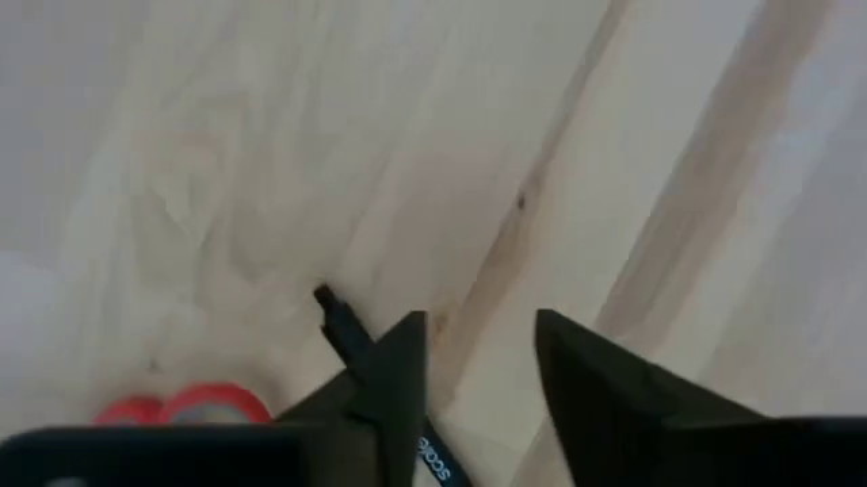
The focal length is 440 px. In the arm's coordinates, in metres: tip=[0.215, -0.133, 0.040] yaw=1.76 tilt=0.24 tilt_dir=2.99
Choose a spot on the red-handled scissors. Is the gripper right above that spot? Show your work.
Red-handled scissors: at (183, 405)
Spot straight below the gripper: (453, 282)
Gap right in the image ≈ -0.095 m
Gap up in the image ≈ -0.040 m
Image right, in the arm's axes = (cos(yaw), sin(yaw)) = (cos(1.76), sin(1.76)) = (-0.188, 0.982)
Image up, in the arm's axes = (-sin(yaw), cos(yaw)) = (-0.982, -0.188)
Move = gap right × image right + gap up × image up = -0.095 × (-0.188, 0.982) + (-0.040) × (-0.982, -0.188) = (0.057, -0.086) m
Target = tip + move = (0.215, -0.133) + (0.057, -0.086) = (0.272, -0.219) m
Length of the move = √(0.057² + (-0.086)²) = 0.103 m
Lined up (within 0.02 m)? 0.103 ≥ 0.02, so no
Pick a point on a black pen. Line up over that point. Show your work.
Black pen: at (355, 337)
Spot straight below the gripper: (453, 282)
Gap right in the image ≈ -0.036 m
Gap up in the image ≈ -0.018 m
Image right, in the arm's axes = (cos(yaw), sin(yaw)) = (cos(1.76), sin(1.76)) = (-0.188, 0.982)
Image up, in the arm's axes = (-sin(yaw), cos(yaw)) = (-0.982, -0.188)
Move = gap right × image right + gap up × image up = -0.036 × (-0.188, 0.982) + (-0.018) × (-0.982, -0.188) = (0.024, -0.032) m
Target = tip + move = (0.215, -0.133) + (0.024, -0.032) = (0.239, -0.165) m
Length of the move = √(0.024² + (-0.032)²) = 0.040 m
Lined up before moving (within 0.02 m)? 0.040 ≥ 0.02, so no
